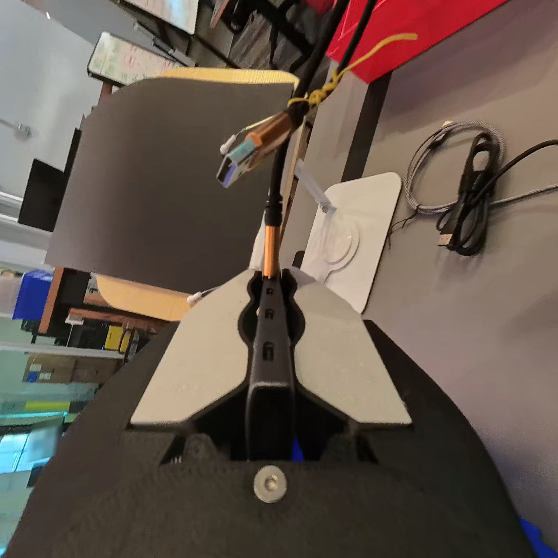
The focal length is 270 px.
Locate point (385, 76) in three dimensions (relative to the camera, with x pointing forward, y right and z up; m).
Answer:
(0.481, 0.176, 0.334)

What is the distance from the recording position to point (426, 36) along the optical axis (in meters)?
0.403

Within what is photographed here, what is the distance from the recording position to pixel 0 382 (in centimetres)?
412.3

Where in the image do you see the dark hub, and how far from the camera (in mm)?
[269,357], 66 mm

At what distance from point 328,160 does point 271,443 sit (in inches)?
22.27

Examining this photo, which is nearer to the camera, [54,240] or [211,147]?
[211,147]

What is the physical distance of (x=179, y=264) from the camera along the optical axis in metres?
0.341

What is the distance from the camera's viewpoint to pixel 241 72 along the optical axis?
37.7 centimetres

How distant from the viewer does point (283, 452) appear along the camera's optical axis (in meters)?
0.058

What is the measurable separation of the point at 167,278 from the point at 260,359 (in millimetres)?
309

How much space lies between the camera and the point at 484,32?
14.14 inches

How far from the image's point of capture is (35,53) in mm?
3320

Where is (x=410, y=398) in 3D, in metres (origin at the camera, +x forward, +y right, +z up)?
(0.067, 0.033, -0.030)

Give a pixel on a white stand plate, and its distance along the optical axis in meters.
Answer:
(369, 239), 0.413 meters

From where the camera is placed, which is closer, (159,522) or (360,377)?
(159,522)

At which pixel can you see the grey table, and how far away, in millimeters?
[473, 340], 277 millimeters

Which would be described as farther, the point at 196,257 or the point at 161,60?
the point at 161,60

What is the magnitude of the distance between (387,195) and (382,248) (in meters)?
0.080

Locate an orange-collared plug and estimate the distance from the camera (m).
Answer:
(271,249), 0.113 m

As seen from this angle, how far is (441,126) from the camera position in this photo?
14.67 inches

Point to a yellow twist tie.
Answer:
(327, 88)
